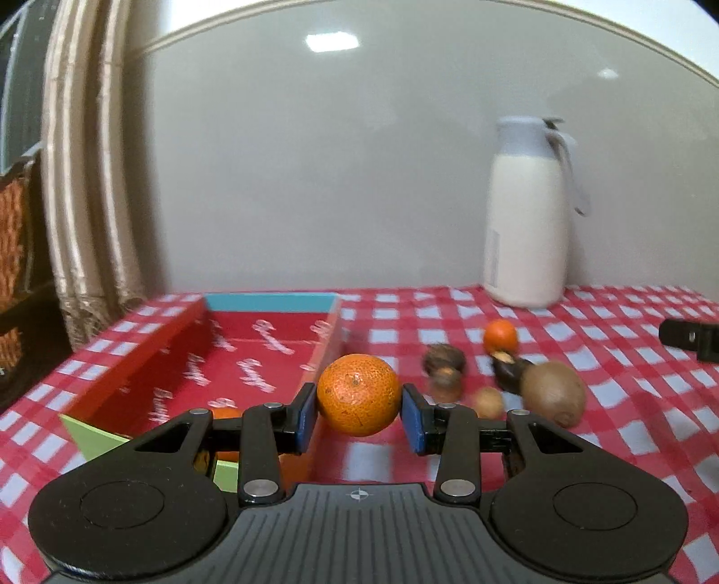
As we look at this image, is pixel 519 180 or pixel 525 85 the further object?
pixel 525 85

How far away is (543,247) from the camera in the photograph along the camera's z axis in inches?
15.57

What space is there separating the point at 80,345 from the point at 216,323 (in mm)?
424

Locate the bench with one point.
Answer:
(629, 431)

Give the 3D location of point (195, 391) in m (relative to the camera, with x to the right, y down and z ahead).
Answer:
(-0.155, 0.077, 0.285)

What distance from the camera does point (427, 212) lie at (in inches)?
20.86

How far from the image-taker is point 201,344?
13.94 inches

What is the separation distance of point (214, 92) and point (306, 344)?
496 mm

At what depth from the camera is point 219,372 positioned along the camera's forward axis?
0.318 m

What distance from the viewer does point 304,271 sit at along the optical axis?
1.936ft

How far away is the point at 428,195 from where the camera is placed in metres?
0.519

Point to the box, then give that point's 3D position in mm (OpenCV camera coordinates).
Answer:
[269, 309], at (-100, 0, 367)

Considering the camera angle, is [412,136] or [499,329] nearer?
[499,329]

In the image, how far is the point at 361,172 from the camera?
0.517 m

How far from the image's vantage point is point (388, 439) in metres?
0.232

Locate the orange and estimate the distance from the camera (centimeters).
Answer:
(358, 394), 13.1 centimeters

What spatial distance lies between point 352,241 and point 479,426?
49.6 centimetres

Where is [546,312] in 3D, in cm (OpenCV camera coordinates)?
(25.7, 0.4, 41.2)

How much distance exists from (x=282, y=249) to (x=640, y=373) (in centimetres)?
56.8
